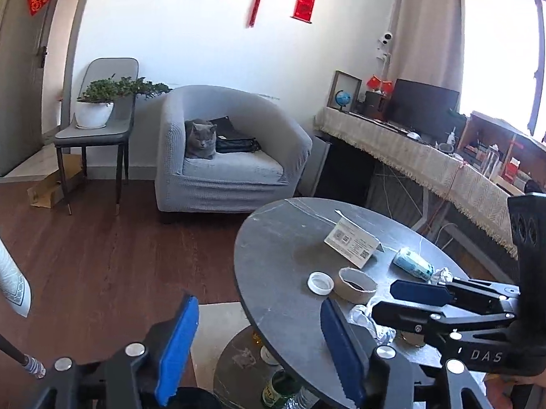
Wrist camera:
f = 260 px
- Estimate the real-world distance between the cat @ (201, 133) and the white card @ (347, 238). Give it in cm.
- about 81.2 cm
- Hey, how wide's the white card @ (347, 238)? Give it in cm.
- about 5.0 cm
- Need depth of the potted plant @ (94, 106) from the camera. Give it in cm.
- about 94.3 cm
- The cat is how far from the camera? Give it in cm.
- about 96.4 cm
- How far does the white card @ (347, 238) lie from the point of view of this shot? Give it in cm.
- about 37.2 cm
